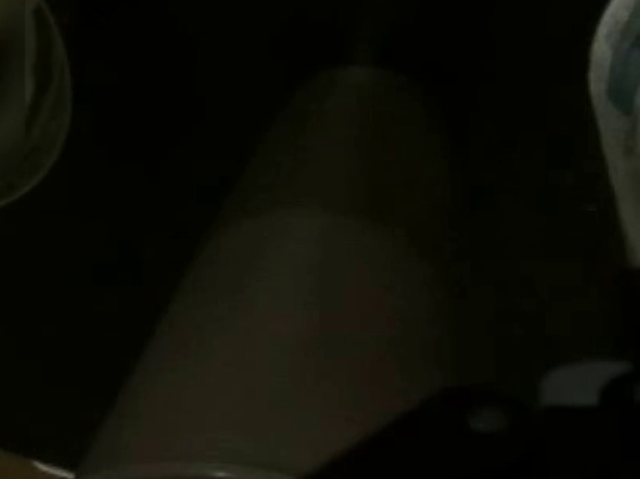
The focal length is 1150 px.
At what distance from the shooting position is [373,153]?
0.332 metres

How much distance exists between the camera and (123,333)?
0.479 meters

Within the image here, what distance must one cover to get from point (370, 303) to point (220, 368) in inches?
1.72

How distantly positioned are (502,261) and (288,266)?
0.476ft

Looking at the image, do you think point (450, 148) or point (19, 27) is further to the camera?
point (450, 148)

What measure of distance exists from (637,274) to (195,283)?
0.521ft

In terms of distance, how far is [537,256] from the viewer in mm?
407

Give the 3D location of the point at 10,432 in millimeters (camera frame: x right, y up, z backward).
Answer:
(-138, -87, -541)

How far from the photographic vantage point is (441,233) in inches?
12.86

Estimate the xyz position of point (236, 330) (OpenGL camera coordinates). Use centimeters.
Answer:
(-1.8, -2.1, -26.7)

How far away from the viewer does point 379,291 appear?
0.286 meters

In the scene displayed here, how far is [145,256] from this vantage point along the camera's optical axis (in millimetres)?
447

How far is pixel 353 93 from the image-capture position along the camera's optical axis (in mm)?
358

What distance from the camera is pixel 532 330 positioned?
43.1cm

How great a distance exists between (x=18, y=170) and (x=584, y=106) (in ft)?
0.563

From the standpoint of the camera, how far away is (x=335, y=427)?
244mm

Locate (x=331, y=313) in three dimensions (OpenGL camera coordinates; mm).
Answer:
(3, -17, -272)

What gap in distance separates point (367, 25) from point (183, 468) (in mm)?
174

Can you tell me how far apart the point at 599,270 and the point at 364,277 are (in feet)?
0.483
